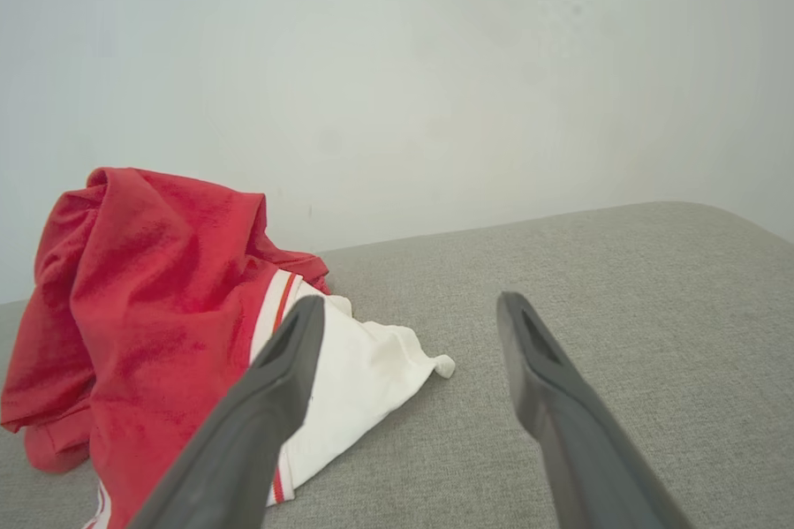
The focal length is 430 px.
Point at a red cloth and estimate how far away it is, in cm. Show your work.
Pixel: (160, 259)
Endpoints: (24, 441), (239, 192)
Size in the image = sqrt((239 - 24)**2 + (441 - 192)**2) = 329 px
Actual size ~ 19.7 cm
Depth = focal length * actual size / size in the image = 430 * 19.7 / 329 = 25.7 cm
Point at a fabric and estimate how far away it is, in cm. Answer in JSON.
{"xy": [791, 393], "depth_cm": 22.6}
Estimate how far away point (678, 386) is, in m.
0.240
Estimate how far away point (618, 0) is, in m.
0.525
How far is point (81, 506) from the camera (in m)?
0.223
